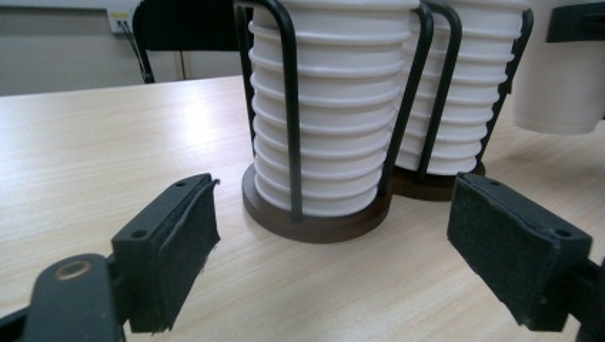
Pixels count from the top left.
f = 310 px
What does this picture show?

A gripper's two dark jaws are open over a light wooden table, in front of stacks of white cups in black wire holders with round brown bases.

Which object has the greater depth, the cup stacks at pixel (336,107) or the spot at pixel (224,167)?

The spot at pixel (224,167).

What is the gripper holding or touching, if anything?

Nothing; its jaws are empty.

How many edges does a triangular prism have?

A triangular prism has nine edges.

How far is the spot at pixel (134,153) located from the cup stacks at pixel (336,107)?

20.3 cm.

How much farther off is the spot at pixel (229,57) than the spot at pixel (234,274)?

136.5 cm.

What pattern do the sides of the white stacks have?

They have repeated horizontal ridges, one above another.

